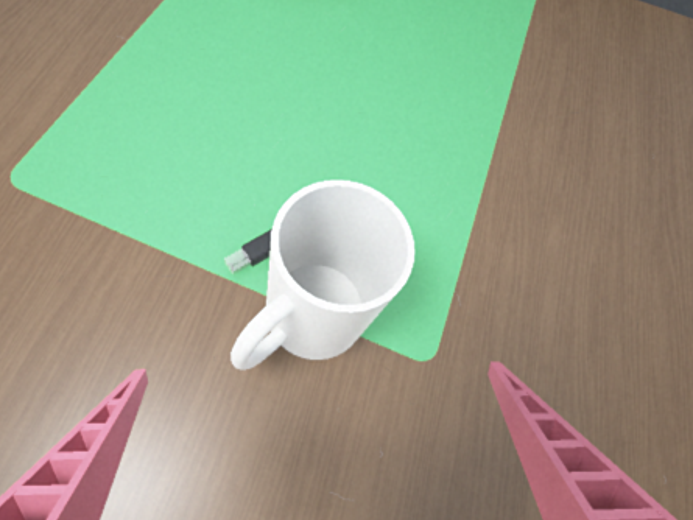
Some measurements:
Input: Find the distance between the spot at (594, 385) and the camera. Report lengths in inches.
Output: about 13.6 inches
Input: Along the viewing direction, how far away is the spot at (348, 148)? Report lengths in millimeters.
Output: about 387 millimeters
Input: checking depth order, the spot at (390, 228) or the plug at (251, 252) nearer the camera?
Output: the spot at (390, 228)
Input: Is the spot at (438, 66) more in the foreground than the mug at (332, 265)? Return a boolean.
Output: false
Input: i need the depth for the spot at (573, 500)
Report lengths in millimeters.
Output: about 104 millimeters
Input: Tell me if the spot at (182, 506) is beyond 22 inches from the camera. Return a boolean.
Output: false
